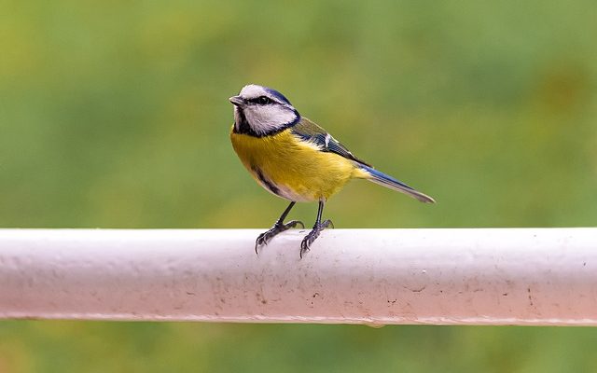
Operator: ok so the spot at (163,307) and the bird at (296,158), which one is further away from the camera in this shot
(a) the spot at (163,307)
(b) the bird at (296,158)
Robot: b
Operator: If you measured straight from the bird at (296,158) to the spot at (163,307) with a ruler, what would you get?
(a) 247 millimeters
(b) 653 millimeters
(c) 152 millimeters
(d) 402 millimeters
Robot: c
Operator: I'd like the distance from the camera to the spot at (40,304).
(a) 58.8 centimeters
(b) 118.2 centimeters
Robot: a
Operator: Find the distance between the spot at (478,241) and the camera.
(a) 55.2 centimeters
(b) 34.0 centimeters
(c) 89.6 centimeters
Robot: a
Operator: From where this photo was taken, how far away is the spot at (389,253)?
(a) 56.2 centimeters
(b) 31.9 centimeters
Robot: a
